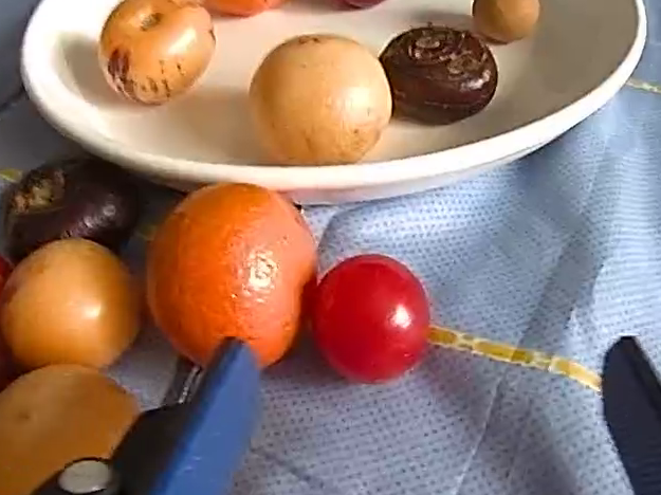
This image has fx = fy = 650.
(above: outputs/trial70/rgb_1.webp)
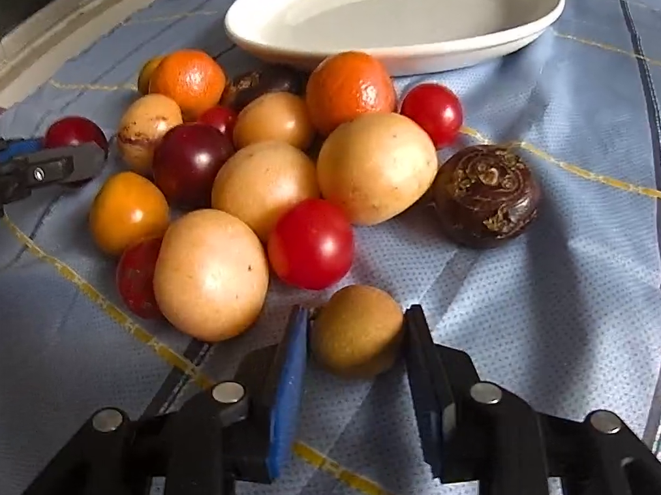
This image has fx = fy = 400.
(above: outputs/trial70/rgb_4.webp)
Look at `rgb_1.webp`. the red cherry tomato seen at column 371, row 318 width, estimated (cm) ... 3
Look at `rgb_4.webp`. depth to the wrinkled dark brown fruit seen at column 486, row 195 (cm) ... 14
